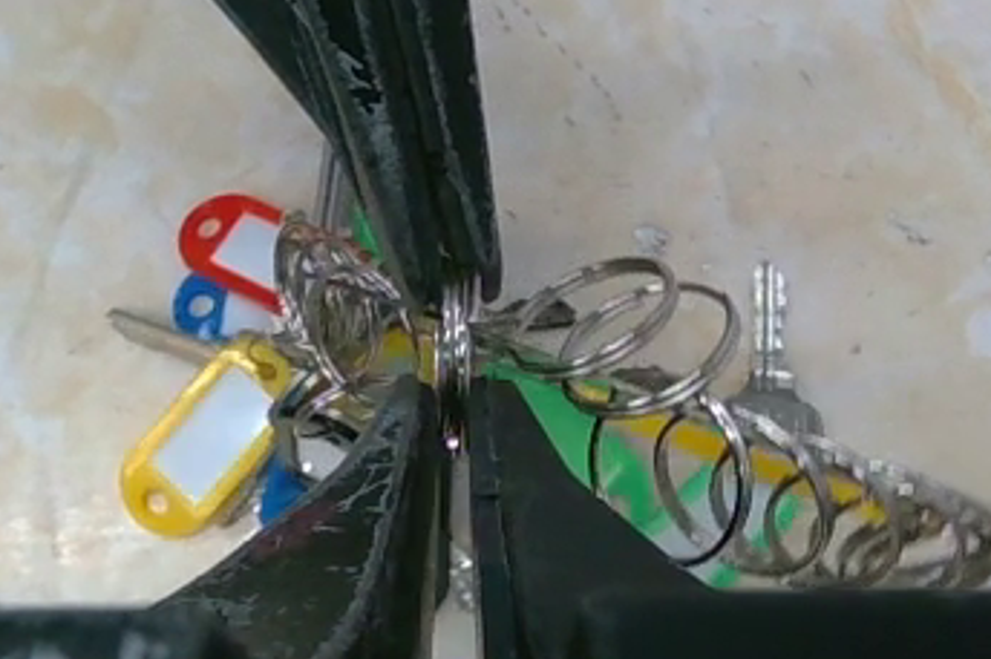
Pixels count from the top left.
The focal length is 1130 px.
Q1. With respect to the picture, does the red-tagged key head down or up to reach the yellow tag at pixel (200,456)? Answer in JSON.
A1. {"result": "down"}

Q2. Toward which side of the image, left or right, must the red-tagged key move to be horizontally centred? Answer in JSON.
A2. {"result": "right"}

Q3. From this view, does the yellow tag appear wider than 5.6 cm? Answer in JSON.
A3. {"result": false}

